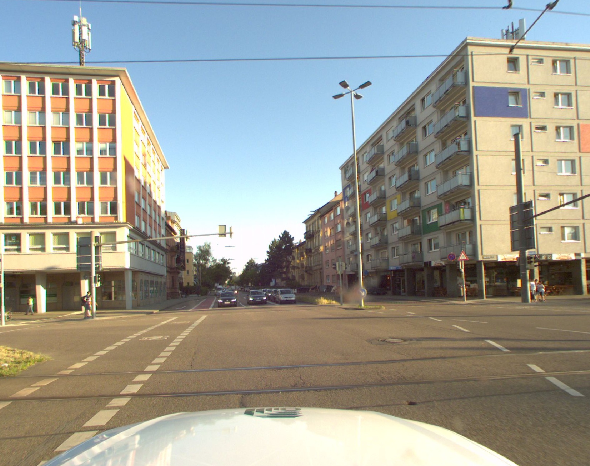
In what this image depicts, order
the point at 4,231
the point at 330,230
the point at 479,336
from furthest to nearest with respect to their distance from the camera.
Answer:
1. the point at 330,230
2. the point at 4,231
3. the point at 479,336

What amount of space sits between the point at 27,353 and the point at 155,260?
42928 mm

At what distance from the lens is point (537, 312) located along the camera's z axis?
14.0 meters

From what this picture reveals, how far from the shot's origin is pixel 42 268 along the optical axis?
29587mm

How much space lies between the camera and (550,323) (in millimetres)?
10448

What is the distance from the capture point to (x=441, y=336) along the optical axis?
8508mm

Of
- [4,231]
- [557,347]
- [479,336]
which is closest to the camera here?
[557,347]

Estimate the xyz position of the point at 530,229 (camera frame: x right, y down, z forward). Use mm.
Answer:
(15843, -105, 25173)

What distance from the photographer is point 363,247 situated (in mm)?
50712

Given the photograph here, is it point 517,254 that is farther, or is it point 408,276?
point 408,276

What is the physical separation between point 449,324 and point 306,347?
5.48 metres

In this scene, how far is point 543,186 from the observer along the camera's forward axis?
102 ft

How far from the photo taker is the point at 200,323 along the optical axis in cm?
1317

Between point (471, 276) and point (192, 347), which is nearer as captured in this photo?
point (192, 347)

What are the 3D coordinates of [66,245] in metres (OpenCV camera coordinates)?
(-21.09, 1.15, 30.31)

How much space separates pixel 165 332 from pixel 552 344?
32.7ft

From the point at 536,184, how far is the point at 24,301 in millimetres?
45809

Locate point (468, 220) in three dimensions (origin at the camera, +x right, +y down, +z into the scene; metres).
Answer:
(13.96, -0.88, 29.79)

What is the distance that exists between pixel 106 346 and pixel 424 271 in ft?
109

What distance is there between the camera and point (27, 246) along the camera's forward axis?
29.7 m

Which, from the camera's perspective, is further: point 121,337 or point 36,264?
point 36,264

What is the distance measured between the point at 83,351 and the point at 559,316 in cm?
1476

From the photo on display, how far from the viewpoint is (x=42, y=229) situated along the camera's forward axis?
30.1 meters
